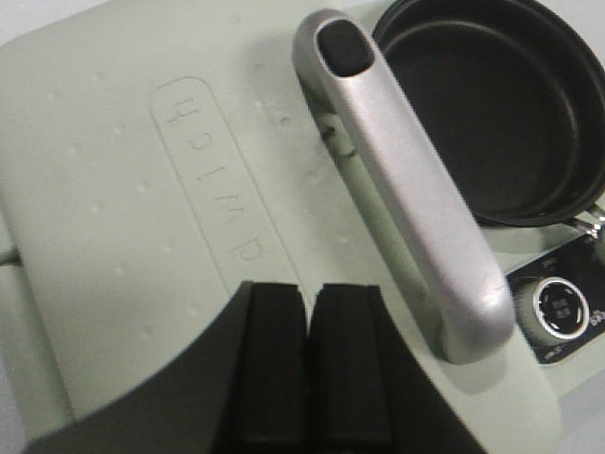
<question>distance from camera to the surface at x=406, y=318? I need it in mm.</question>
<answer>213 mm.</answer>
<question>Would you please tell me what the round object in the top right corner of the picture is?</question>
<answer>It is a black pan.</answer>
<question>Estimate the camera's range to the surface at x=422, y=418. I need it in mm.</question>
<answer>76 mm.</answer>
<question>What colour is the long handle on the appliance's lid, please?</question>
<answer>Silver, with a black end</answer>
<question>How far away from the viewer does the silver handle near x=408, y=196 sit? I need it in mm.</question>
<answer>189 mm.</answer>
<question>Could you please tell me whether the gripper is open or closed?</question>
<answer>The gripper looks closed or very nearly closed, with its two dark fingers close together.</answer>
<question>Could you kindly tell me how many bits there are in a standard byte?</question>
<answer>Eight bits</answer>
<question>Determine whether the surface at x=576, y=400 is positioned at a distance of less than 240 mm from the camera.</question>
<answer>No.</answer>
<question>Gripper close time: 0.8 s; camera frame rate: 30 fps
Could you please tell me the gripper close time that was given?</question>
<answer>The gripper close time given is 0.8 s.</answer>
